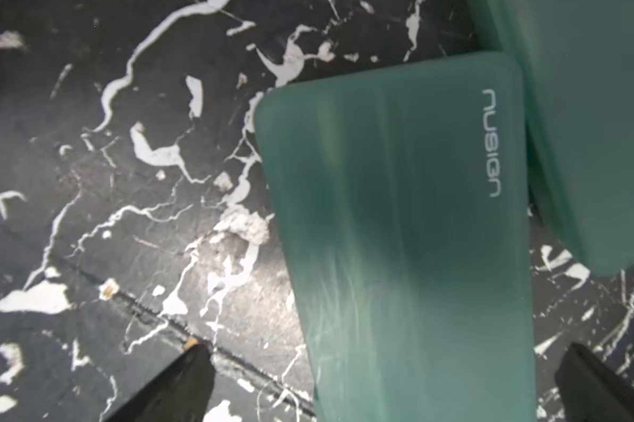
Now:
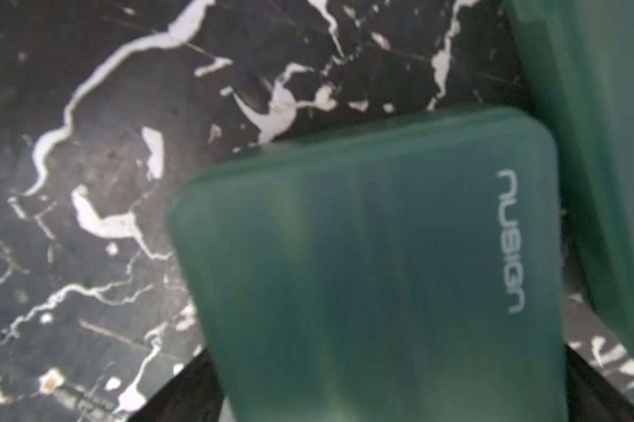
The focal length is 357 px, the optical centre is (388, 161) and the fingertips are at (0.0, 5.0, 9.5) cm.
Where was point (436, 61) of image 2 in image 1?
[409, 22]
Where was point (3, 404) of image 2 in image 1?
[70, 309]
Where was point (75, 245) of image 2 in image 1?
[132, 172]
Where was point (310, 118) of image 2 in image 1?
[314, 67]
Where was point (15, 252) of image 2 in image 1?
[84, 178]
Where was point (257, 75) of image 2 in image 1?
[274, 34]
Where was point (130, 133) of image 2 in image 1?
[176, 81]
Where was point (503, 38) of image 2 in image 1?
[458, 3]
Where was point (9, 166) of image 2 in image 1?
[82, 108]
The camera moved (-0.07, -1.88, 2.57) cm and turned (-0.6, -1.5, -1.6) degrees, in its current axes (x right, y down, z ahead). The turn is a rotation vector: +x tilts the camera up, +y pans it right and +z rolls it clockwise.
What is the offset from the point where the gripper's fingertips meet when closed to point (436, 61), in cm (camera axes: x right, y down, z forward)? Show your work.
Match in image 1: (409, 22)
Lens distortion: small, but non-square pixels can throw off triangulation
Depth by eye ~ 8.0 cm
Right of the camera = (x - centre x) * depth / focal length = (436 - 388) * 8.0 / 357 = 1.1 cm
Down from the camera = (y - centre y) * depth / focal length = (61 - 161) * 8.0 / 357 = -2.2 cm
Offset = (right, down, depth) - fingertips = (1.1, -2.2, 8.0) - (0.0, 5.0, 9.5) = (1.1, -7.2, -1.5) cm
Between the fingers? no
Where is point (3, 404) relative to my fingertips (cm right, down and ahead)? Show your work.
Match in image 1: (70, 309)
Lens distortion: small
Without the rotation = (70, 309) rotated by (0.6, 1.5, 1.6) degrees = (84, 293)
Shift in y = 293 - 404 = -111 px
Pixels from centre = 293 - 161 = 132 px
Depth = (focal length * move down - pixels from centre * move ahead) / shift = (357 * (-1.88) - 132 * 2.57) / (-111) = (-671.16 - 339.24) / (-111) = -1010.4 / (-111) = 9.1 cm
Right of the camera ~ -9.8 cm
Down from the camera ~ 5.8 cm
Offset = (right, down, depth) - fingertips = (-9.8, 5.8, 9.1) - (0.0, 5.0, 9.5) = (-9.8, 0.8, -0.4) cm
Between the fingers? no
